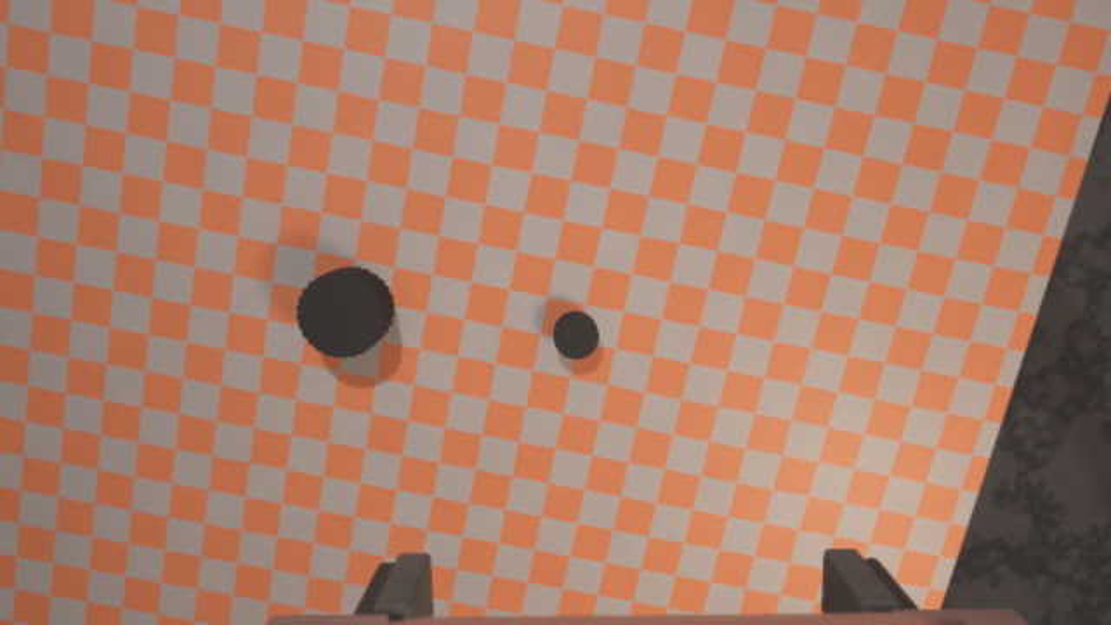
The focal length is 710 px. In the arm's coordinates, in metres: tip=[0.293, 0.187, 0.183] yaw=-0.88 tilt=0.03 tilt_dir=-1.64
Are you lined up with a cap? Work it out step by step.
Cap: at (575, 335)
Where the gripper would land: (582, 329)
Error right in the picture ≈ -0.004 m
Error up in the picture ≈ -0.003 m
Picture right, in the arm's axes = (cos(yaw), sin(yaw)) = (cos(-0.88), sin(-0.88)) = (0.637, -0.771)
Picture up, in the arm's axes = (-sin(yaw), cos(yaw)) = (0.771, 0.637)
Move = error right × picture right + error up × picture up = -0.004 × (0.637, -0.771) + (-0.003) × (0.771, 0.637) = (-0.005, 0.001) m
Target = tip + move = (0.293, 0.187) + (-0.005, 0.001) = (0.288, 0.188) m
Length of the move = √((-0.005)² + 0.001²) = 0.005 m
Lined up (within 0.02 m)? 0.005 < 0.02, so yes
